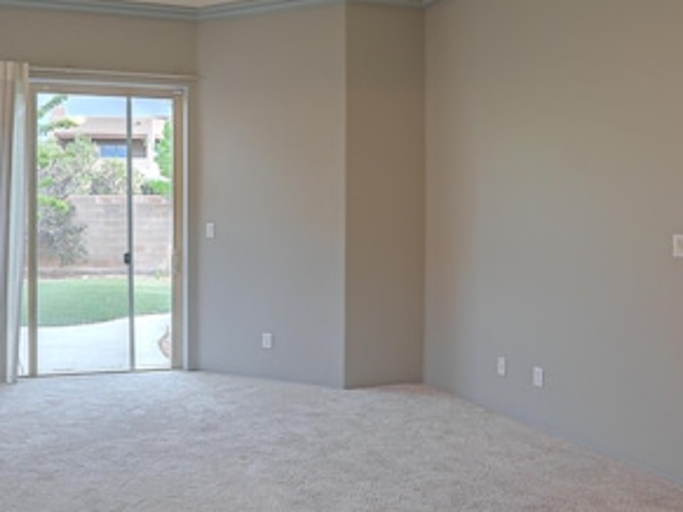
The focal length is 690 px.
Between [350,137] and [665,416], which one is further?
[350,137]

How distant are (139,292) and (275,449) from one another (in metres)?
2.04

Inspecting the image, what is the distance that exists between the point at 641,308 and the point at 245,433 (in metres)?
2.18

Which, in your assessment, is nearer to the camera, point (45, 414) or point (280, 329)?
point (45, 414)

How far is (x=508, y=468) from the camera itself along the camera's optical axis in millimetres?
3871

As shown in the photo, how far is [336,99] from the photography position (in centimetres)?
513

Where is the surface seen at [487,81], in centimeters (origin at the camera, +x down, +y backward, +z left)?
(-116, -488, -90)

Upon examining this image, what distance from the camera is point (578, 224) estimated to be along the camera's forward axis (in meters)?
4.29

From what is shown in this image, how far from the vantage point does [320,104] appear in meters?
5.16

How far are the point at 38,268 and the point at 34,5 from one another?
77.2 inches

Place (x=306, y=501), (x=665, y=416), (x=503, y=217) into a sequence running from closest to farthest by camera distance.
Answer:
(x=306, y=501) < (x=665, y=416) < (x=503, y=217)

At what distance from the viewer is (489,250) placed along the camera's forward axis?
4.94 m

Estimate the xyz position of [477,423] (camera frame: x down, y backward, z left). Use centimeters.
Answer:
(102, -460, -77)

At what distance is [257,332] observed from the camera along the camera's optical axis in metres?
5.38

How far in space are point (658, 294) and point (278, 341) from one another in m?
2.52

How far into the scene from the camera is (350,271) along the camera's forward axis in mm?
5206

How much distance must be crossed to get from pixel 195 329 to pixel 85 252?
1080 mm

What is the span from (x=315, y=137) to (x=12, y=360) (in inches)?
109

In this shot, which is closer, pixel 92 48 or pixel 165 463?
pixel 165 463

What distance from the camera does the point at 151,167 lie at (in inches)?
207

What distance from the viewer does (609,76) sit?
13.3ft

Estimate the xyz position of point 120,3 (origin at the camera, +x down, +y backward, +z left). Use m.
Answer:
(-1.90, -4.91, 1.65)

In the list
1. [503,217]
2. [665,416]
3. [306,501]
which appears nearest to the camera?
[306,501]
